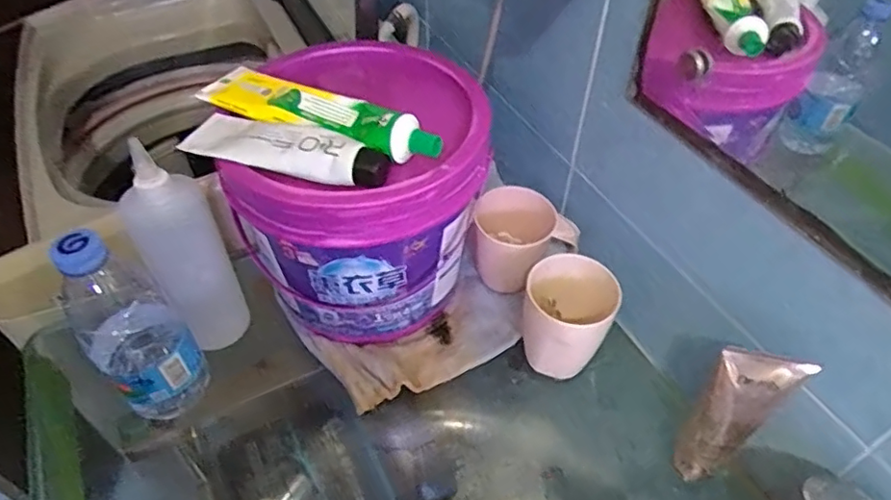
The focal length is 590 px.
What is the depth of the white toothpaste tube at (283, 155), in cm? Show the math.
Edge pixels: (196, 129), (387, 174)
True span ≈ 14.7 cm
Apparent span = sqrt((387 - 196)^2 + (174 - 129)^2) = 196 px
Distance from the camera = focal length * true span / apparent span = 590 * 14.7 / 196 = 44.2 cm
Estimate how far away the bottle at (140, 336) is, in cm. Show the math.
Edge pixels: (52, 242), (191, 405)
True span ≈ 17.1 cm
Apparent span = sqrt((191 - 52)^2 + (405 - 242)^2) = 214 px
Distance from the camera = focal length * true span / apparent span = 590 * 17.1 / 214 = 47.1 cm
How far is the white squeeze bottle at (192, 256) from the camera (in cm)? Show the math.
Edge pixels: (128, 138), (232, 344)
True span ≈ 19.6 cm
Apparent span = sqrt((232 - 128)^2 + (344 - 138)^2) = 231 px
Distance from the camera = focal length * true span / apparent span = 590 * 19.6 / 231 = 50.1 cm
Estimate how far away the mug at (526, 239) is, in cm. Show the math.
Edge pixels: (515, 185), (515, 292)
True span ≈ 10.8 cm
Apparent span = 292 - 185 = 107 px
Distance from the camera = focal length * true span / apparent span = 590 * 10.8 / 107 = 59.6 cm
